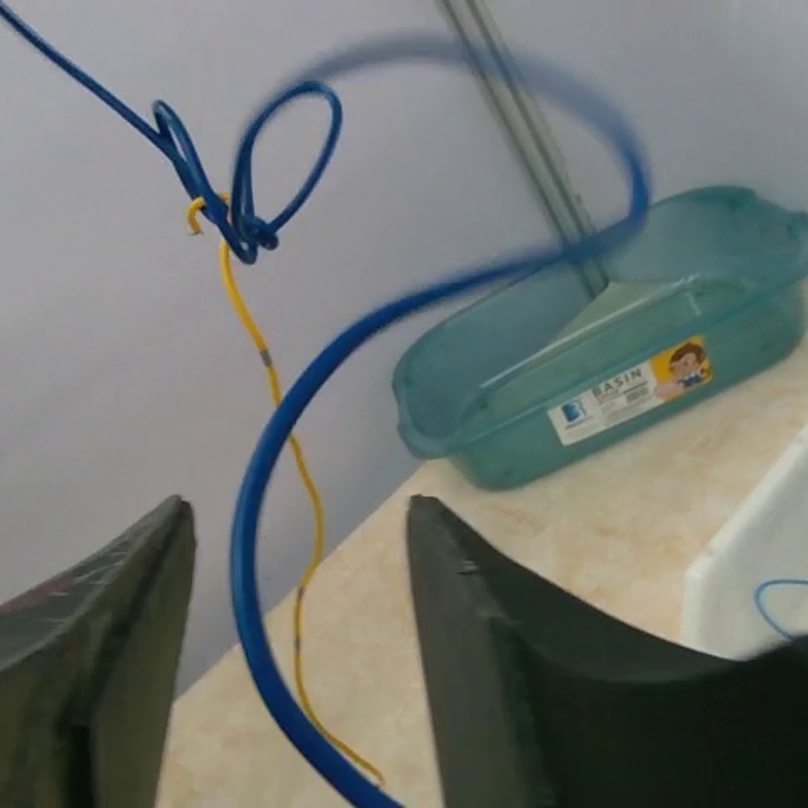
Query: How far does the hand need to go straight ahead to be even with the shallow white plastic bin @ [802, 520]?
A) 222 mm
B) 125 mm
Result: B
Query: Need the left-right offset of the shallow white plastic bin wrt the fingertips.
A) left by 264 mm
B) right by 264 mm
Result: B
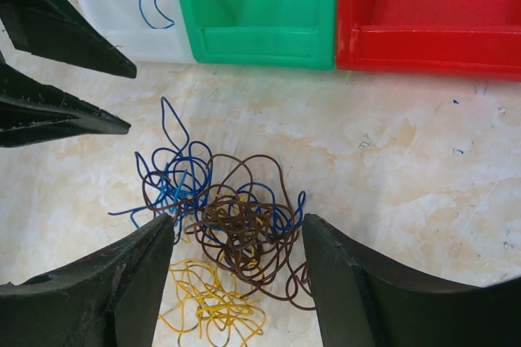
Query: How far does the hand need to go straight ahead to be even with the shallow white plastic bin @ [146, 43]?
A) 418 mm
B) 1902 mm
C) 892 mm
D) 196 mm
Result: D
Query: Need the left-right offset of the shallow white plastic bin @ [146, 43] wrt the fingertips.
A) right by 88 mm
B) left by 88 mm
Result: B
